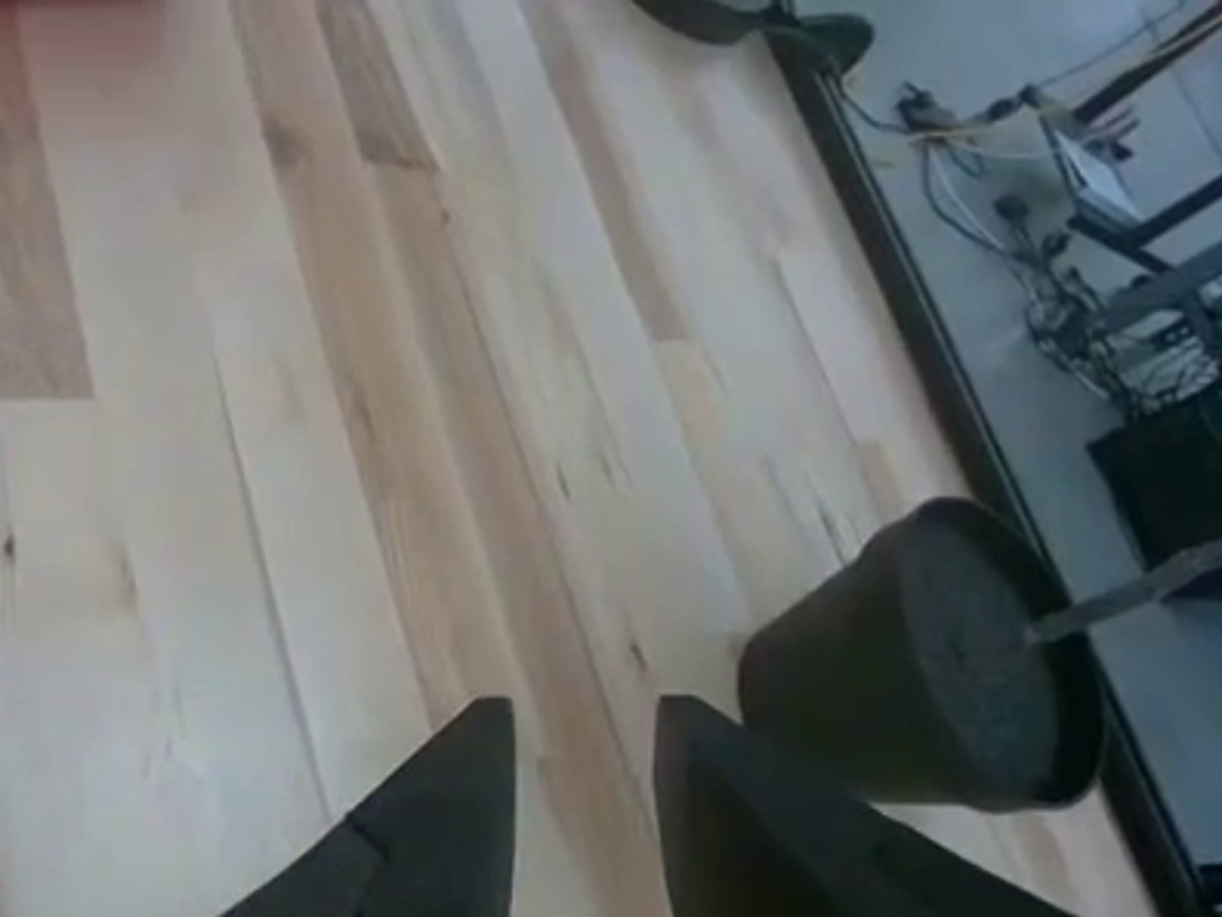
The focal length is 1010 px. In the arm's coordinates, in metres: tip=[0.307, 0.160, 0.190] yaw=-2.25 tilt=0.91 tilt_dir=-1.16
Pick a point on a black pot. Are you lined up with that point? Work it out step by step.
Black pot: pixel (896, 680)
Going straight down, the gripper lands at: (138, 892)
Gap right in the image ~ 0.232 m
Gap up in the image ~ 0.078 m
Image right, in the arm's axes = (cos(yaw), sin(yaw)) = (cos(-2.25), sin(-2.25)) = (-0.628, -0.778)
Image up, in the arm's axes = (-sin(yaw), cos(yaw)) = (0.778, -0.628)
Move = gap right * image right + gap up * image up = 0.232 * (-0.628, -0.778) + 0.078 * (0.778, -0.628) = (-0.085, -0.229) m
New position = tip + move = (0.307, 0.160) + (-0.085, -0.229) = (0.222, -0.069) m
Length of the move = sqrt((-0.085)**2 + (-0.229)**2) = 0.244 m
Lined up (within 0.02 m)? 0.244 >= 0.02, so no
